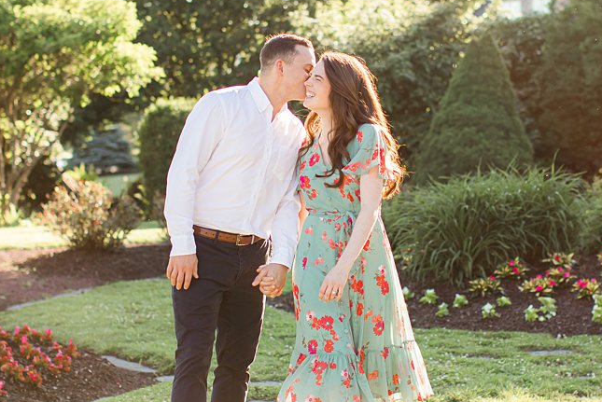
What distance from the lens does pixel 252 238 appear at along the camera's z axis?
180 inches

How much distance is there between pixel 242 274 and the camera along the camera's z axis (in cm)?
458

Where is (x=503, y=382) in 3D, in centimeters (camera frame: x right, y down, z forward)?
(115, 103, 674)

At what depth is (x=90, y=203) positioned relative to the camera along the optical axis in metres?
13.0

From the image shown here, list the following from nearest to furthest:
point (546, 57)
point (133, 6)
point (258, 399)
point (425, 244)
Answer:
point (258, 399)
point (425, 244)
point (546, 57)
point (133, 6)

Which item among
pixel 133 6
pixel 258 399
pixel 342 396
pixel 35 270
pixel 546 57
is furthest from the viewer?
pixel 133 6

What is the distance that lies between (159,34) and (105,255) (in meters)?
13.9

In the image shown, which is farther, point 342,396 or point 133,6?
point 133,6

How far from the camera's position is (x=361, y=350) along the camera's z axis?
4.49 m

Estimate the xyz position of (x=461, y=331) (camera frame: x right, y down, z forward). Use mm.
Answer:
(1165, 943, 8578)

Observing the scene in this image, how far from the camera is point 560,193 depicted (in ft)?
32.9

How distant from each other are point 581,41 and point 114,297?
30.0ft

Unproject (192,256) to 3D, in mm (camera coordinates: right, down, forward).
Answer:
(-401, 206, 4406)

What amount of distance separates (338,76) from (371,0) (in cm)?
1627

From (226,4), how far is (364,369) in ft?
76.4

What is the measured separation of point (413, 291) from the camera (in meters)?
9.68

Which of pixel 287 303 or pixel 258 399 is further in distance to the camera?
pixel 287 303

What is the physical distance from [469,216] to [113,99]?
19.6 metres

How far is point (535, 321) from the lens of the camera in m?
8.62

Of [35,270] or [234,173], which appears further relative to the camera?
[35,270]

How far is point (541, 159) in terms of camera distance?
17.4 m

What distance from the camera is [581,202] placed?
10.3 metres

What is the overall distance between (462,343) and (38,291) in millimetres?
4778
